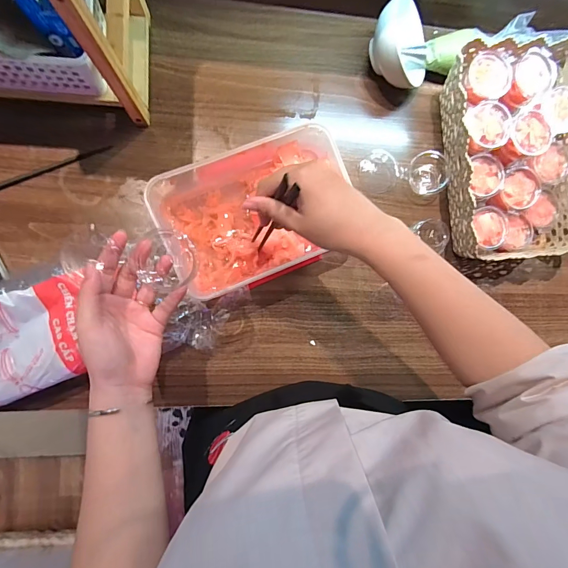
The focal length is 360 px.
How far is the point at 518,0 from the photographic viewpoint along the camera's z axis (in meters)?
0.535

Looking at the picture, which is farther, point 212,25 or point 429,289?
point 212,25

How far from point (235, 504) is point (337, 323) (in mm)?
375

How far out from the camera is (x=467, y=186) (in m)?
0.495

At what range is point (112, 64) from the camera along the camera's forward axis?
432 mm

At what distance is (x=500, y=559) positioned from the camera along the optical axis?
146 millimetres

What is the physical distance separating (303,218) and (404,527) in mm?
257

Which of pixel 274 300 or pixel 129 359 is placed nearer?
pixel 129 359

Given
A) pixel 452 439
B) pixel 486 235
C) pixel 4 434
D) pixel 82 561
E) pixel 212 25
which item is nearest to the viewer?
pixel 452 439

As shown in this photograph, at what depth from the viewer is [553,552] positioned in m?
0.147

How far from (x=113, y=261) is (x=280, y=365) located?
274mm

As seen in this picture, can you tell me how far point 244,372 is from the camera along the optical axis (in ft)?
1.761

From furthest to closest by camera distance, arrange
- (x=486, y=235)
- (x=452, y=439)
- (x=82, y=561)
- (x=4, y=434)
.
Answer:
(x=4, y=434) → (x=486, y=235) → (x=82, y=561) → (x=452, y=439)

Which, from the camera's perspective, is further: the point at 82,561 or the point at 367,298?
the point at 367,298

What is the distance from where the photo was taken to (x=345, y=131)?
566 mm

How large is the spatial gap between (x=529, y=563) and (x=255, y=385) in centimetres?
42.4

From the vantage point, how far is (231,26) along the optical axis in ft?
1.879

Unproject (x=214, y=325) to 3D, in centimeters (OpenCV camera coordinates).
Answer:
(-9.8, 6.3, 52.5)

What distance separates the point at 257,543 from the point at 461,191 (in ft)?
1.662

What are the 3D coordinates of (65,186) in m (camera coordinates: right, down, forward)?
(-0.302, -0.131, 0.542)

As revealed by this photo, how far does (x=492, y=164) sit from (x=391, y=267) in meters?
0.324

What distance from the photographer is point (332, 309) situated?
1.811 feet

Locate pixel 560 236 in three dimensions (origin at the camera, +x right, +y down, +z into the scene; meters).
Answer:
(0.438, -0.072, 0.544)
